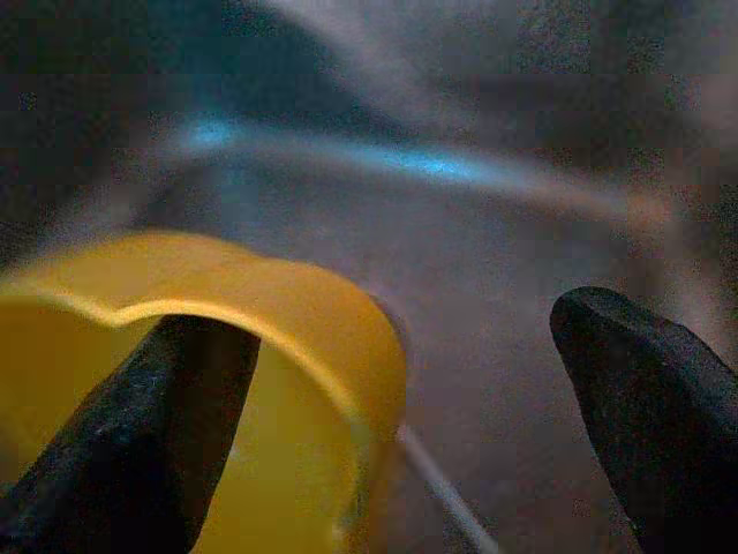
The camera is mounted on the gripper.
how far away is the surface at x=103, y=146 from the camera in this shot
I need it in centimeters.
The camera is 29.4 cm from the surface at x=103, y=146.
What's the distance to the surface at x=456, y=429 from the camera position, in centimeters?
I'd estimate 22.7 cm.
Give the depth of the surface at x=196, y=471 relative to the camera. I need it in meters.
0.068 m.
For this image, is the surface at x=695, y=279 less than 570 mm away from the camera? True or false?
True.
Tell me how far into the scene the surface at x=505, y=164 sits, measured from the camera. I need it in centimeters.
The depth is 27.9 cm.
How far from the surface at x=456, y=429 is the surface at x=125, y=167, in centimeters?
Best guess: 26.3 cm.
